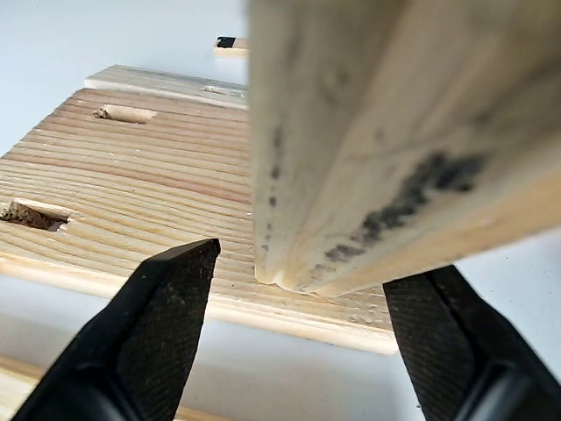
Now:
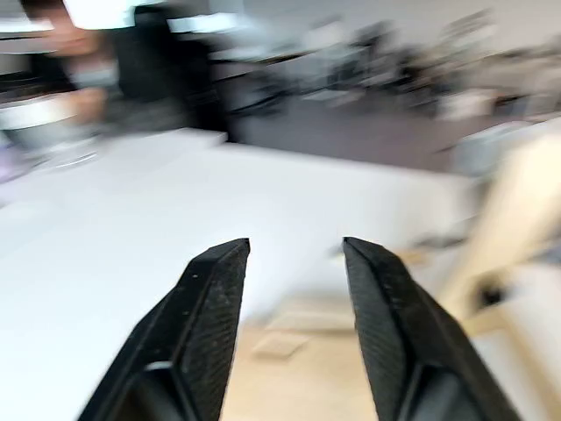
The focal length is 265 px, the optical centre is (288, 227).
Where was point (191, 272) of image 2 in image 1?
on the gripper
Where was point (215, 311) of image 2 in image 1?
on the gripper
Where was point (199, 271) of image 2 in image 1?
on the gripper
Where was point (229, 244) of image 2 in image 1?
on the gripper
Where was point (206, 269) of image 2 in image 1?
on the gripper
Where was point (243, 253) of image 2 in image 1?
on the gripper
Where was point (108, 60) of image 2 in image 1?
out of view
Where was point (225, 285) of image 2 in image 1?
on the gripper
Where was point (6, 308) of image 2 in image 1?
out of view
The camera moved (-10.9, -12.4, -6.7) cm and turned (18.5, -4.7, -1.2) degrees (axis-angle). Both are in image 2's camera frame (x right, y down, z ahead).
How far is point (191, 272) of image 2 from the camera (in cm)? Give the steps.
Match in image 1: it moves with the camera, so can't triangulate
Depth ≈ 6.9 cm
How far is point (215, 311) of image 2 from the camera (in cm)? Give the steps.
Match in image 1: it moves with the camera, so can't triangulate
Depth ≈ 6.7 cm
